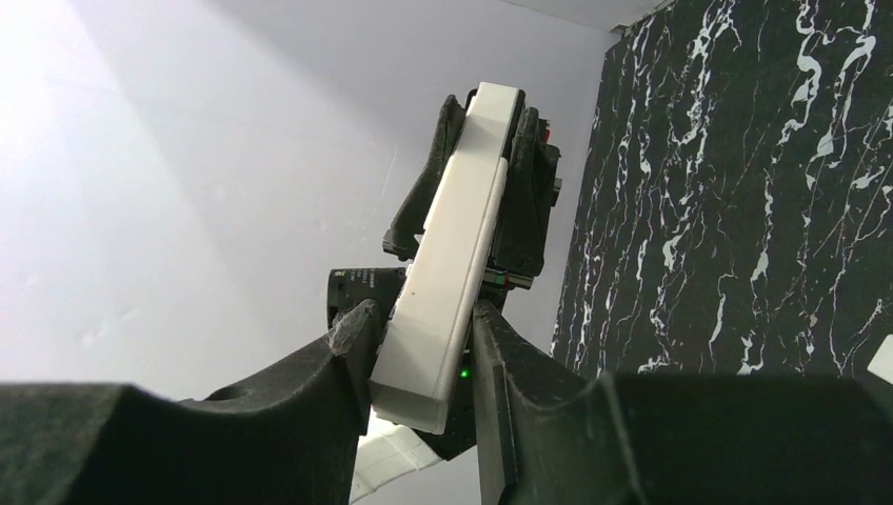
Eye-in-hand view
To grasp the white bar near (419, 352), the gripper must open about 2.1 cm.
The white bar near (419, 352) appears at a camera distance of 12.4 cm.
